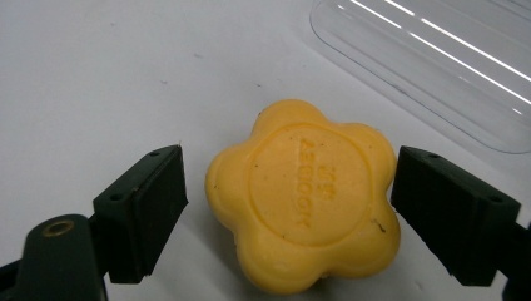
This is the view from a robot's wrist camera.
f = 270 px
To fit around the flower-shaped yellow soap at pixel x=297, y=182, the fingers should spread 5.8 cm.
